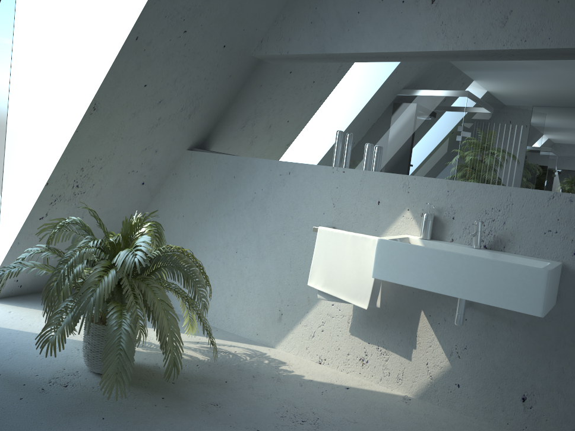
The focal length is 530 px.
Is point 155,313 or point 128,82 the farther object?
point 128,82

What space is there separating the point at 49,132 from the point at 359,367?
2.37m

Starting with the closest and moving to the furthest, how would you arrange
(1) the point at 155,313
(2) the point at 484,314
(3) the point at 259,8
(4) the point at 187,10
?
(1) the point at 155,313 < (2) the point at 484,314 < (4) the point at 187,10 < (3) the point at 259,8

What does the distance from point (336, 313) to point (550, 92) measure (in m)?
1.70

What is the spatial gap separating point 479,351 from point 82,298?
6.51 feet

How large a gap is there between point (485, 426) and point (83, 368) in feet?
6.95

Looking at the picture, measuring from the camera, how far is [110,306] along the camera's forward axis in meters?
2.48

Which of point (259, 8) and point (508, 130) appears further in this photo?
point (259, 8)

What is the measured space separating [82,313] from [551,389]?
2.24 metres

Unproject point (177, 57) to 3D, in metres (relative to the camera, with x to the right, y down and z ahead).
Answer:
(-0.66, -0.95, 3.19)

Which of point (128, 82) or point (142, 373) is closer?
point (142, 373)

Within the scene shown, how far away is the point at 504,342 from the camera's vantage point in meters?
2.67

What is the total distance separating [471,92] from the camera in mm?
2864

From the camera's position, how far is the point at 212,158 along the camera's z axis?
3768mm

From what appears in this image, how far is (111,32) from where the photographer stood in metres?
2.93

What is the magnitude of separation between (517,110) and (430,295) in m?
1.08

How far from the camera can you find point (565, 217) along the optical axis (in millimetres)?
2506

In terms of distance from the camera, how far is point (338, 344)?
320 cm

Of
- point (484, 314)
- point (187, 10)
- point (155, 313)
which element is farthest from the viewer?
point (187, 10)

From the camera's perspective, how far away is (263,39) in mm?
3506

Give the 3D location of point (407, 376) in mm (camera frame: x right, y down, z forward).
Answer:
(677, 904, 2960)

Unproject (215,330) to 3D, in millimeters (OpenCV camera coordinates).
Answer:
(-503, 805, 3683)

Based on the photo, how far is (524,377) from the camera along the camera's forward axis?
8.59ft
